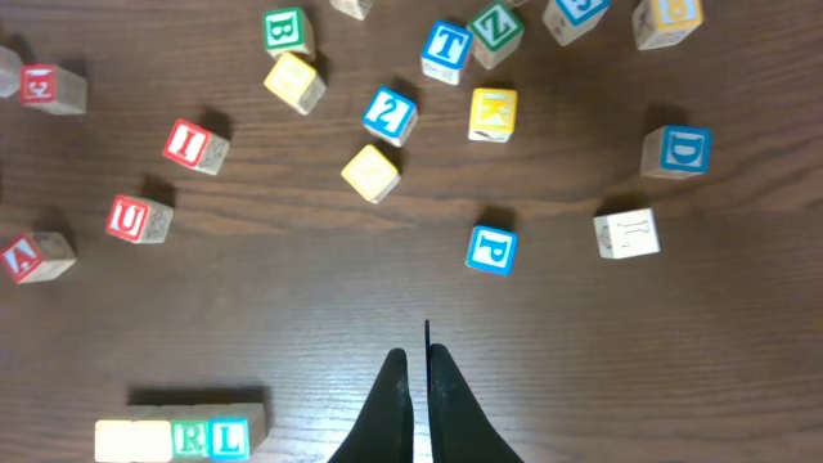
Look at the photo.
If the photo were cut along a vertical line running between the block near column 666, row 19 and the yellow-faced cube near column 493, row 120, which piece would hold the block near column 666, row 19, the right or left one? right
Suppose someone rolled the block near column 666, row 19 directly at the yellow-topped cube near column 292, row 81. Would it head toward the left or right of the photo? left
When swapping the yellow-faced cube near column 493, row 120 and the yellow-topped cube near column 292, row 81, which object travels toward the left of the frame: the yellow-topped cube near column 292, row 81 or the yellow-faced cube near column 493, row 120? the yellow-faced cube
